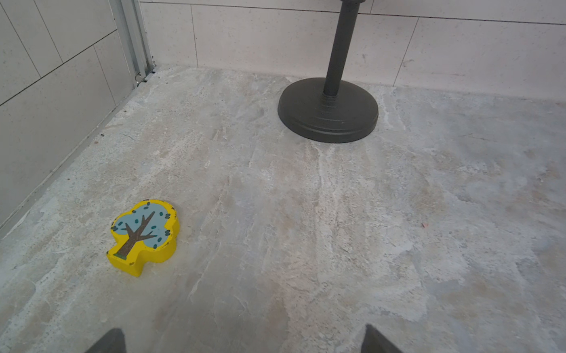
How far from the camera would you say pixel (99, 197) is?
=> About 21.9 cm from the camera.
How far from the camera would you say pixel (524, 46) is?
=> About 39.2 cm from the camera.
How far from the camera would you say pixel (22, 40) is?
=> About 24.0 cm from the camera.
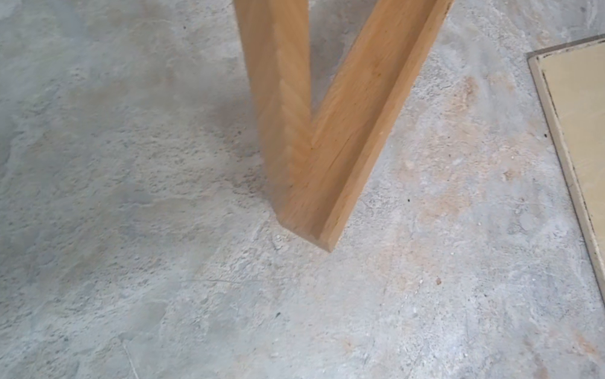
How far from the camera would you say pixel (460, 367) is?
=> About 23.8 cm from the camera.
How far from the camera would you say pixel (370, 147) is?
=> About 19.0 cm from the camera.
How far from the camera would you say pixel (253, 46) is?
=> About 12.3 cm from the camera.
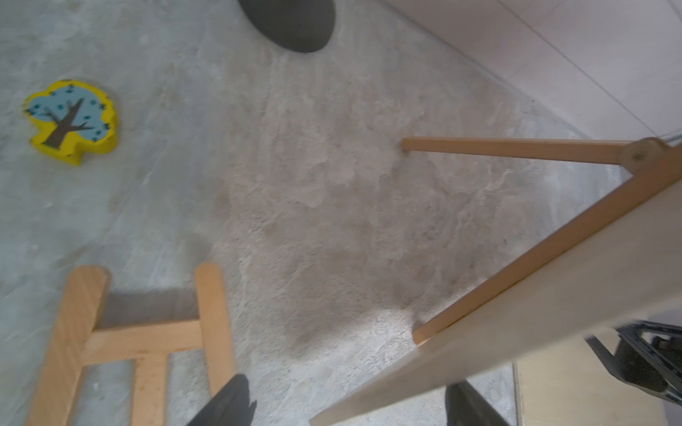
How far from the camera would you say pixel (271, 219) is?
=> About 26.4 cm from the camera.
How far from the camera would you say pixel (262, 299) is?
=> About 24.4 cm from the camera.
How far from the camera would you say pixel (234, 111) is?
=> About 27.3 cm from the camera.
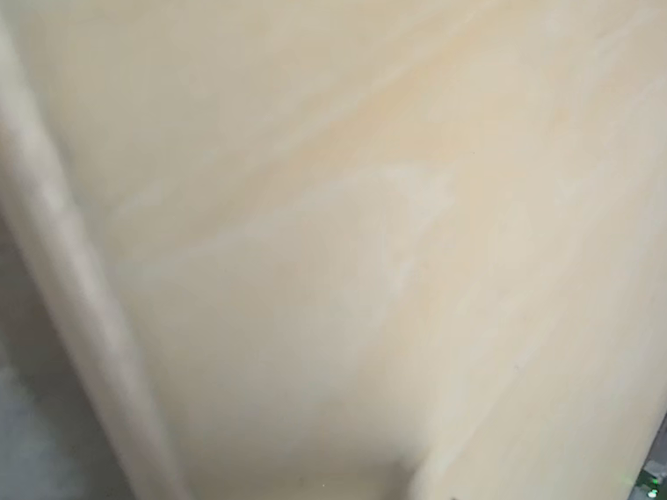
How far from the camera would you say pixel (463, 39) is?
=> About 6.9 cm from the camera.
How far from the camera would you say pixel (67, 102) is?
=> About 4.5 cm from the camera.
How far from the camera would you say pixel (409, 10) is?
=> About 6.1 cm from the camera.
